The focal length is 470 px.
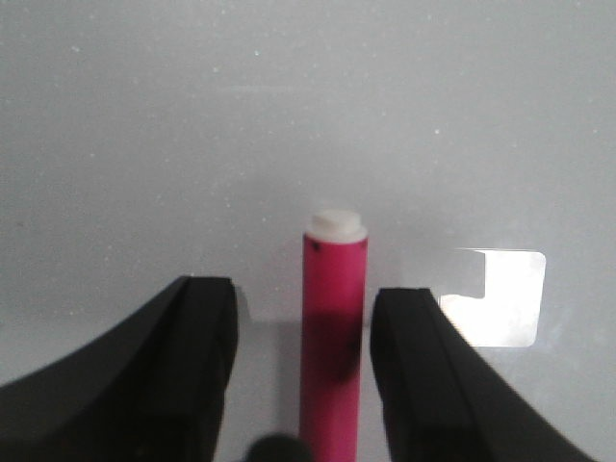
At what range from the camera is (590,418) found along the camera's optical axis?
133mm

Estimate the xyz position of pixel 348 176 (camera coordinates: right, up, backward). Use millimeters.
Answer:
(10, 8, -118)

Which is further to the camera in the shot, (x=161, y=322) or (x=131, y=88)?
(x=131, y=88)

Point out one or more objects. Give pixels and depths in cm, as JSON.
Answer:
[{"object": "magenta pink marker", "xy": [334, 328], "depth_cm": 11.2}]

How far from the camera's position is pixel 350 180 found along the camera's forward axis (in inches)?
4.67

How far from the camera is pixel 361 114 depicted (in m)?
0.116

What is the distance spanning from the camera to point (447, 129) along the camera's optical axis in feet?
0.384

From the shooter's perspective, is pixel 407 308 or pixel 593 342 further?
pixel 593 342

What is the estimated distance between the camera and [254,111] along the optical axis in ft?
0.377

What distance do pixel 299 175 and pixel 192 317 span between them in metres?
0.043

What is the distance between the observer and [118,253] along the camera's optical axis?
0.120 metres

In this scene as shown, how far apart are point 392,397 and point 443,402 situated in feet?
0.054

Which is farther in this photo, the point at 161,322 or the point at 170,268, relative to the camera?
the point at 170,268

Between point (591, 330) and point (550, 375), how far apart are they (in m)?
0.017

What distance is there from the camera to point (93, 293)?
0.122 metres

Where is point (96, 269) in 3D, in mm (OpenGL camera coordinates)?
(-54, -15, -121)

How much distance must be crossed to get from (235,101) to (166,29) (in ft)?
0.074

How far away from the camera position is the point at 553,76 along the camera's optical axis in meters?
0.116
